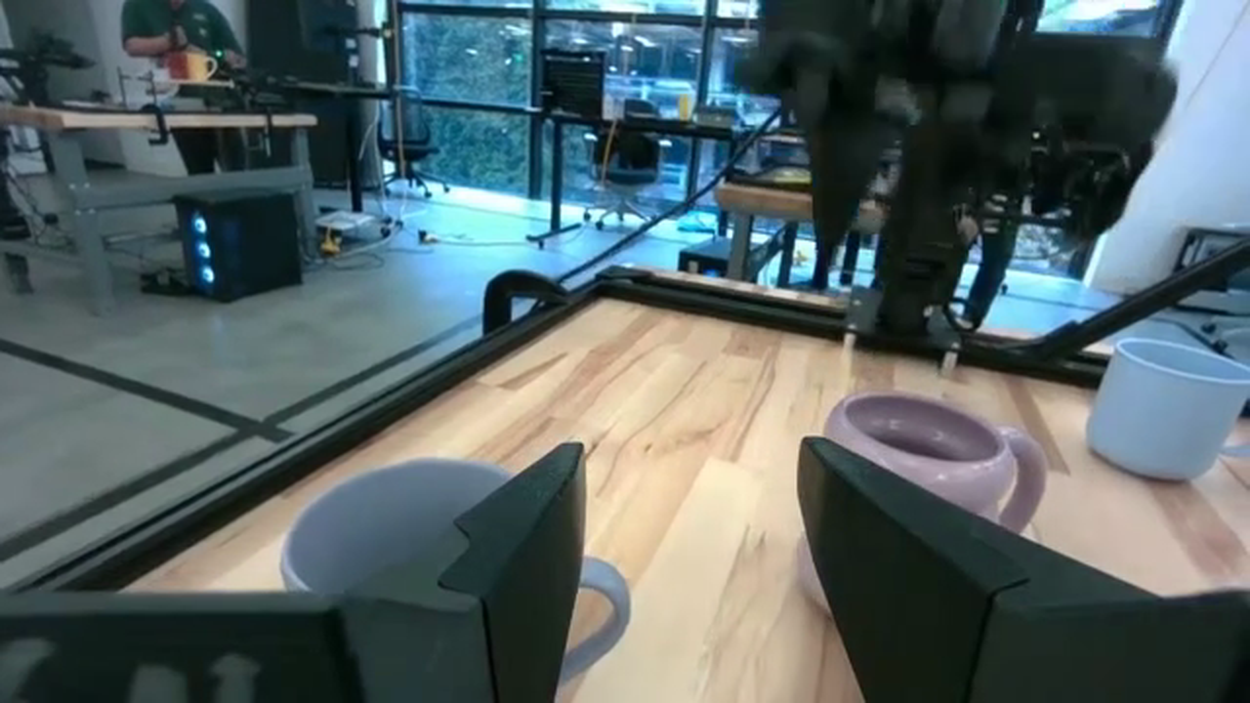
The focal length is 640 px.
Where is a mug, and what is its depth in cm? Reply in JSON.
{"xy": [1174, 389], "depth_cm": 45.9}
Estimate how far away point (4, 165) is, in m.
2.65
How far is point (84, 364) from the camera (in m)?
2.23
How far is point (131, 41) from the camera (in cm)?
269.1
